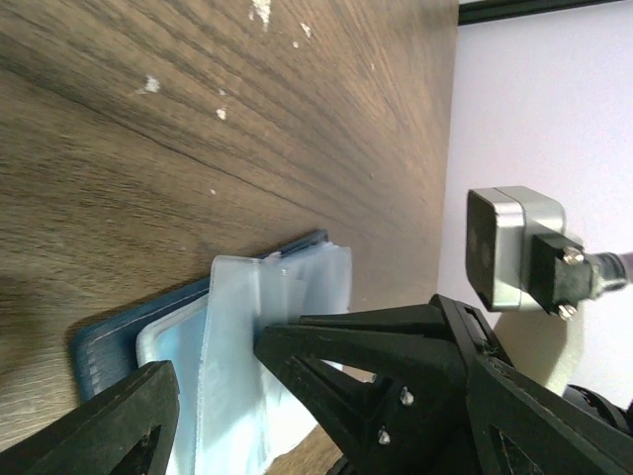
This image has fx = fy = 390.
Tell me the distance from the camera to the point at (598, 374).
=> 628 mm
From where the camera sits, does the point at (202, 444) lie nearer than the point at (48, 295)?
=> no
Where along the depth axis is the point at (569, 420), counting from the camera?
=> 61 mm
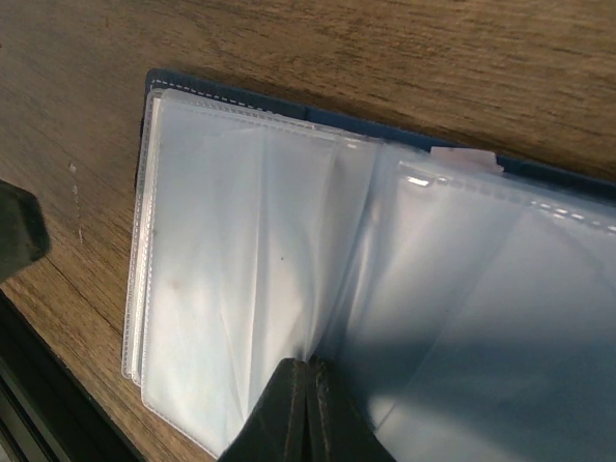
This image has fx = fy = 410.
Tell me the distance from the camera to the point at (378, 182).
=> 79 mm
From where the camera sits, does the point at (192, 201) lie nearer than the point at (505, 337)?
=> no
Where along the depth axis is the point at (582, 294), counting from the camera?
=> 64 mm
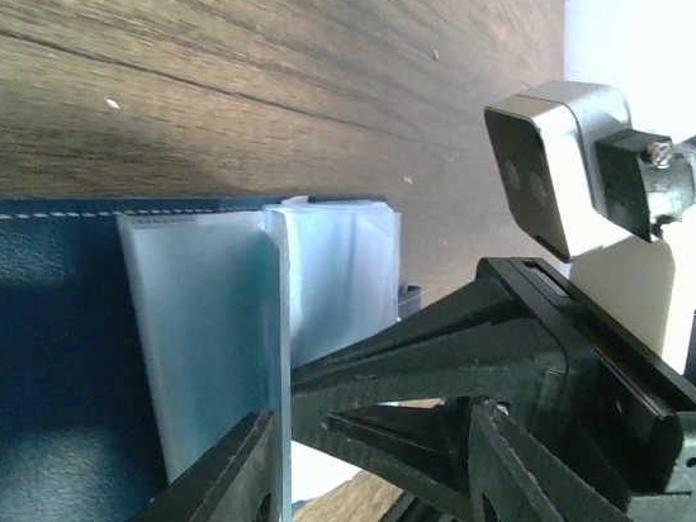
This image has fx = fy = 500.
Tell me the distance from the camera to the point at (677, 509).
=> 109 mm
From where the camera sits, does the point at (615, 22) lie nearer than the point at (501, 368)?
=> no
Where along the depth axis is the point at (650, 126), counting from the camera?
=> 620 mm
